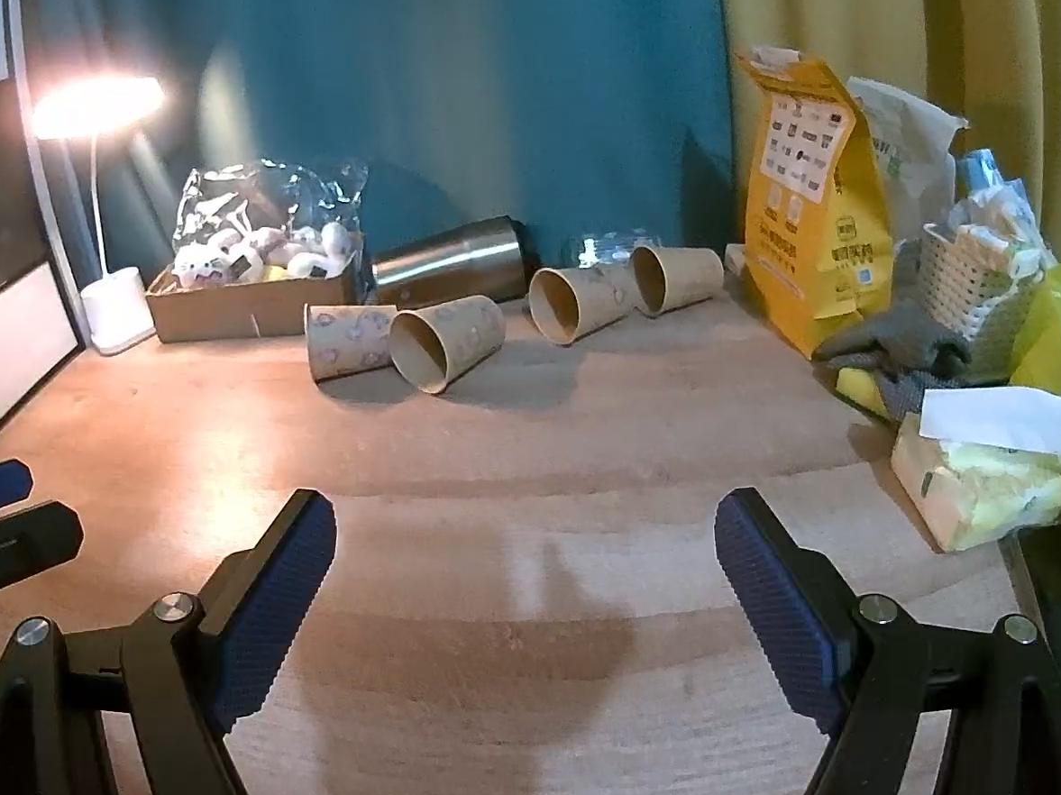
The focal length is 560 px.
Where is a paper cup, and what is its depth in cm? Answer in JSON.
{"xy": [670, 278], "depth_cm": 50.6}
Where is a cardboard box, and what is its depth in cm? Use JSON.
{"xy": [269, 306], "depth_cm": 53.7}
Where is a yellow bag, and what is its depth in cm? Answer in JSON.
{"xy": [815, 229], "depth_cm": 40.0}
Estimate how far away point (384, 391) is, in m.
0.456
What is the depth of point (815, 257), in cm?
40.6
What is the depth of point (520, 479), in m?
0.357
